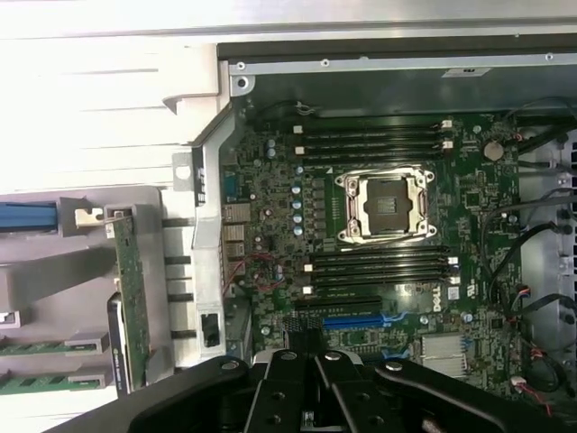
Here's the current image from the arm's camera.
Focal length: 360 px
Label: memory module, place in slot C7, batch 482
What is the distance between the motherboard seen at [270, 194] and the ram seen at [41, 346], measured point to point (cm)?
28.0
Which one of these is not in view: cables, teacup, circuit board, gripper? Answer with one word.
Teacup
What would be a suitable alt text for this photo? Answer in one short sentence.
A black gripper reaches over the inside of an open computer case.
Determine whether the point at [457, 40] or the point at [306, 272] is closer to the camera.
point at [457, 40]
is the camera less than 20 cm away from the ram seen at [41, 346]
no
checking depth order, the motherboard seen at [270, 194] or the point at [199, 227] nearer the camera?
point at [199, 227]
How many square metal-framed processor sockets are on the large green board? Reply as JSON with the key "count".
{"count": 1}
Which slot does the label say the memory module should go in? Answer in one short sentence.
The memory module should go in slot C7.
